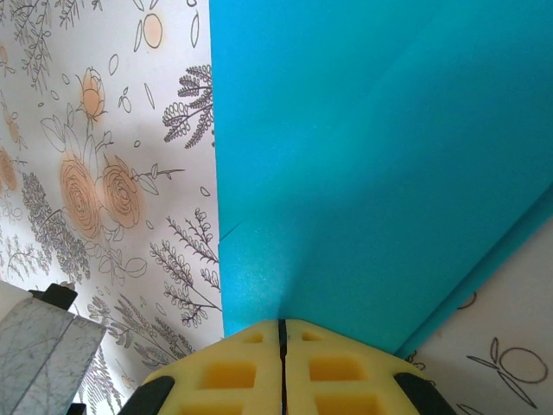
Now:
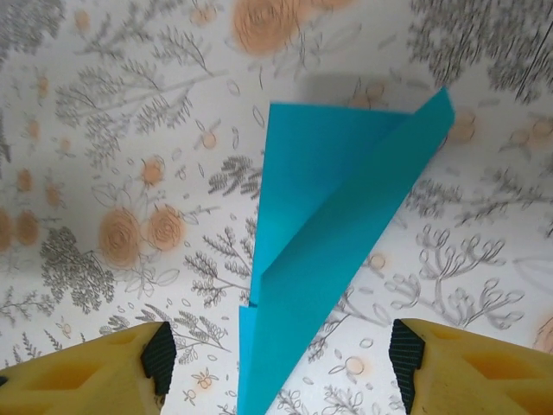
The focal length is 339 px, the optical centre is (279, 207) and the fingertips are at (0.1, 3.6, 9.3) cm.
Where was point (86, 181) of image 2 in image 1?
[33, 110]
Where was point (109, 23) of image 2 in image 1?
out of view
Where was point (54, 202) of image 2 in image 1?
[16, 139]
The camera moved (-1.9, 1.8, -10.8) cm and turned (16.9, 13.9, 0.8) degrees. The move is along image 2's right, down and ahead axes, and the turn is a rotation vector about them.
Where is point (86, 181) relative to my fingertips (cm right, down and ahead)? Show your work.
Match in image 1: (33, 110)
Lens distortion: small
With the camera's turn undone = (33, 110) rotated by (-16.9, -13.9, -0.8) degrees = (-107, 207)
Disparity in x = -107 - 86 = -193 px
Pixels from centre = -107 - 279 = -386 px
Depth = (focal length × move right - pixels from centre × move ahead) / disparity = (339 × (-1.9) - (-386) × (-10.8)) / (-193) = (-644.1 - 4168.8) / (-193) = -4812.9 / (-193) = 24.9 cm
Right of the camera = (x - centre x) × depth / focal length = (86 - 279) × 24.9 / 339 = -14.2 cm
Down from the camera = (y - centre y) × depth / focal length = (181 - 207) × 24.9 / 339 = -1.9 cm
From the fingertips = (right, down, depth) - fingertips = (-14.2, -1.9, 24.9) - (0.1, 3.6, 9.3) = (-14.3, -5.5, 15.6) cm
Between the fingers? no
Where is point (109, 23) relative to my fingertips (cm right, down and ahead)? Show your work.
Match in image 1: out of view, so can't triangulate
Estimated depth ≈ 23.7 cm
Right of the camera ≈ -12.1 cm
Down from the camera ≈ -13.0 cm
From the fingertips = (right, down, depth) - fingertips = (-12.1, -13.0, 23.7) - (0.1, 3.6, 9.3) = (-12.2, -16.6, 14.4) cm
Between the fingers? no
